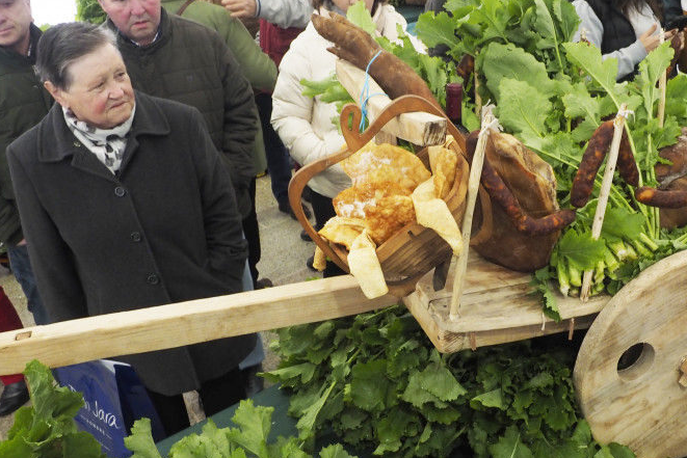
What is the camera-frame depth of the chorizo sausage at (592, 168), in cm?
137.3
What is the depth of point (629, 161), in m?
1.442
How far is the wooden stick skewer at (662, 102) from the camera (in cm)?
183.4
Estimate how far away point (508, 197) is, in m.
1.363
